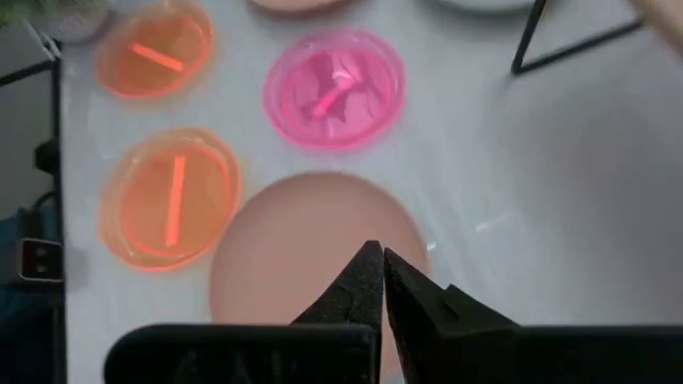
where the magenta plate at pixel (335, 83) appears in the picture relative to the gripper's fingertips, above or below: above
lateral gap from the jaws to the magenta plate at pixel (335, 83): 2.1 cm left
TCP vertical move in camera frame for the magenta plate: up
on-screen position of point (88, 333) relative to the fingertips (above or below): below
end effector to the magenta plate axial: 31.4 cm
